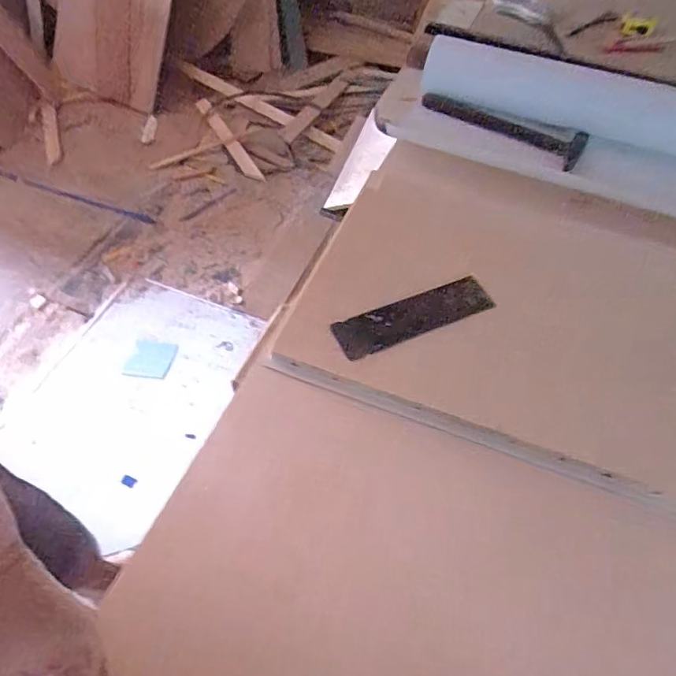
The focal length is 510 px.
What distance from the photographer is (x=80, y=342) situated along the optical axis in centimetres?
148.0

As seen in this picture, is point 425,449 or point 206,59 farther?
point 206,59

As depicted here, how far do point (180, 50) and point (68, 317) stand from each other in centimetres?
129.5

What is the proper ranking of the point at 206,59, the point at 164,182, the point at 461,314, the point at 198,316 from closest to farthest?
the point at 461,314 → the point at 198,316 → the point at 164,182 → the point at 206,59

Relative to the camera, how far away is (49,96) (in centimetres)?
203.3

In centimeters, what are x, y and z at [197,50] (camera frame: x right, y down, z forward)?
(-60.4, -123.7, 219.4)

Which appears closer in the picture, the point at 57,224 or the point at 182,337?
the point at 182,337

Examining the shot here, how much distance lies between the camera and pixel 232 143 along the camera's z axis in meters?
1.854

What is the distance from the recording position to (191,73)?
198.0 centimetres

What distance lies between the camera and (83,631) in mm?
342

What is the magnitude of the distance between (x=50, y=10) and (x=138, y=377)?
164.8cm

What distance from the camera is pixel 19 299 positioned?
156.2 cm

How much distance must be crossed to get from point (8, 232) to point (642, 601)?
1928mm

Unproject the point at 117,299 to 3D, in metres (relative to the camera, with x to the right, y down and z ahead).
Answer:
(-0.672, -0.119, 1.553)

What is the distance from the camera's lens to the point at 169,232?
5.514 ft

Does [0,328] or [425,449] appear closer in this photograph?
[425,449]

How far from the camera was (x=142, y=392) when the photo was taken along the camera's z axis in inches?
54.62

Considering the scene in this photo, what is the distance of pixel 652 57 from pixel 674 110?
37.8 centimetres

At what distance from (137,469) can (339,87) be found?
157.5 centimetres

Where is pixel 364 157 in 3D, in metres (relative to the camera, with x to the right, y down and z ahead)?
(0.091, -0.626, 1.767)

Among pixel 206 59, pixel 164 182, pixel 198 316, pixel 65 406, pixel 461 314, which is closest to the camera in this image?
pixel 461 314

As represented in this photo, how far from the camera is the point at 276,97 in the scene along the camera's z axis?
2.042m

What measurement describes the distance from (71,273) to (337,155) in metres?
0.996
